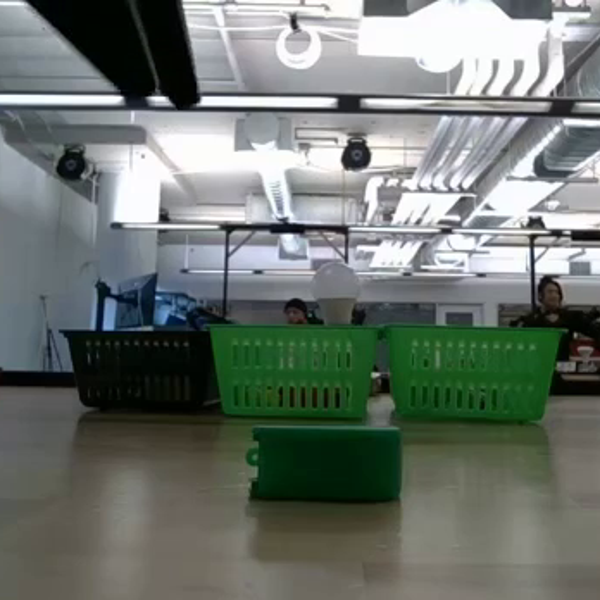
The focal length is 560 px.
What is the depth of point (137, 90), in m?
0.18
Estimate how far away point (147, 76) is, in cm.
17.6
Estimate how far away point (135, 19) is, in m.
0.17
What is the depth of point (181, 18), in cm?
23.3
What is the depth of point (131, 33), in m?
0.17
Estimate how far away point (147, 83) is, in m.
0.18
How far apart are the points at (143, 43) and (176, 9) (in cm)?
7.1
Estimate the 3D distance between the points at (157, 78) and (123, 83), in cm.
1.1
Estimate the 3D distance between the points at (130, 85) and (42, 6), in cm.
3.1
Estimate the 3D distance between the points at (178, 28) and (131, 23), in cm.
6.8
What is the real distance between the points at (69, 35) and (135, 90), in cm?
2.3
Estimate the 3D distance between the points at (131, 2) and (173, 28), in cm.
6.6
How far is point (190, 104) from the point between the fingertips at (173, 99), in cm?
2.8
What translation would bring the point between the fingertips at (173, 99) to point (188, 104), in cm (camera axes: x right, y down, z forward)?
-0.1, -0.8, 2.7
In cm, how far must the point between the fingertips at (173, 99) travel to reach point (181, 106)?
2.9
